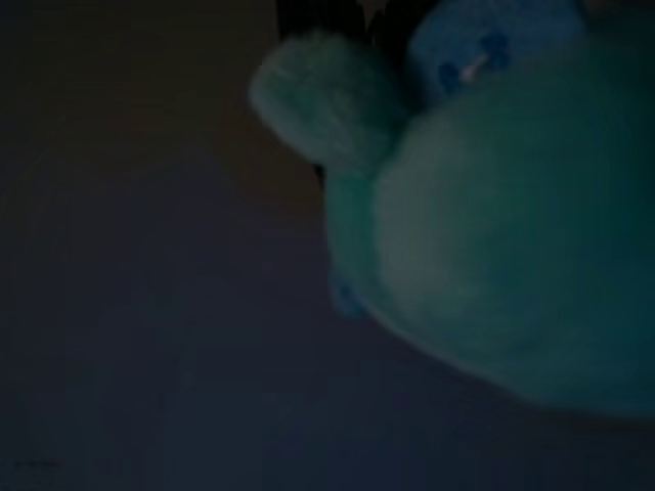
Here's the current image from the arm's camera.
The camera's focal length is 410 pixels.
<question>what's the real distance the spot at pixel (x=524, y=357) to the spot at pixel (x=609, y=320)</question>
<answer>Approximately 1.4cm.</answer>
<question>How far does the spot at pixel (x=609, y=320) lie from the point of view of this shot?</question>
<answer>I'd say 6.1cm.</answer>
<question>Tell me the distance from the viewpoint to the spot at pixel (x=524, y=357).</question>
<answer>6.8cm or so.</answer>
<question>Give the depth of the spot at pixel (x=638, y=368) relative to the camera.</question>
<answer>It's roughly 6.2cm from the lens.</answer>
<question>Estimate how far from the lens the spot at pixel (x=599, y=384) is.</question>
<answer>Estimated at 6.7cm.</answer>
